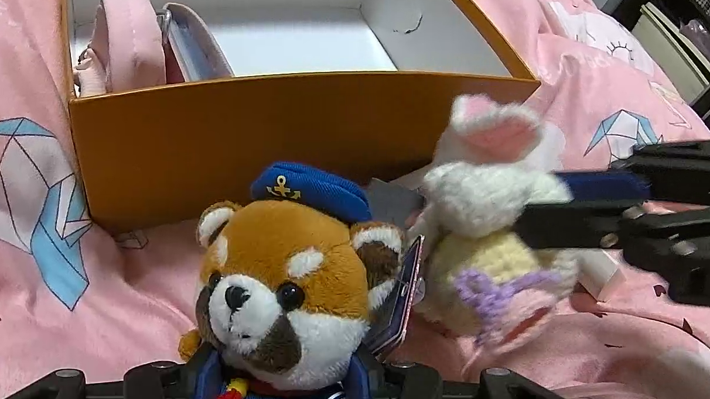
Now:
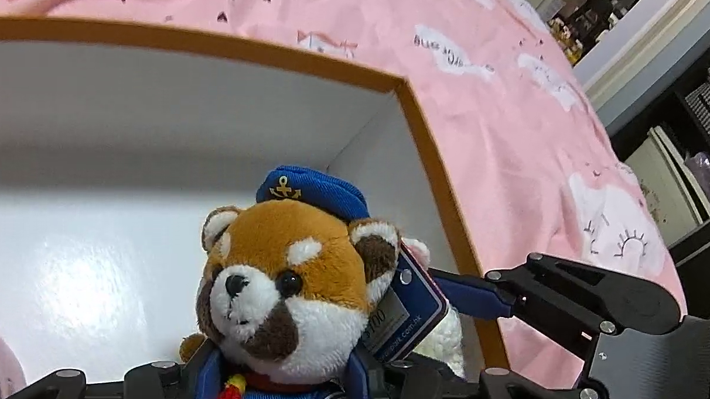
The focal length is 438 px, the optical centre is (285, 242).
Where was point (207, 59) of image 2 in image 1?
out of view
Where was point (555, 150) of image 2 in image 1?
out of view
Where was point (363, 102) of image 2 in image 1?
out of view
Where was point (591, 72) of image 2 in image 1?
out of view
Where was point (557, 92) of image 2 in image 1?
out of view
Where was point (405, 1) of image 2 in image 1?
out of view
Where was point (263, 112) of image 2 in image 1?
out of view
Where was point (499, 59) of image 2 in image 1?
out of view
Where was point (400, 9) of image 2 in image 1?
out of view
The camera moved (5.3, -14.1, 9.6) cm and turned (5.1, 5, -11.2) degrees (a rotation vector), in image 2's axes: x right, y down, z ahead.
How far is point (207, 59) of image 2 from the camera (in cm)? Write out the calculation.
Same point in image 1: out of view, so can't triangulate
Estimated depth ~ 21.9 cm
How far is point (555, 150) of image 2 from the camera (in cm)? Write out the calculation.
Same point in image 1: out of view, so can't triangulate
Estimated depth ~ 44.2 cm
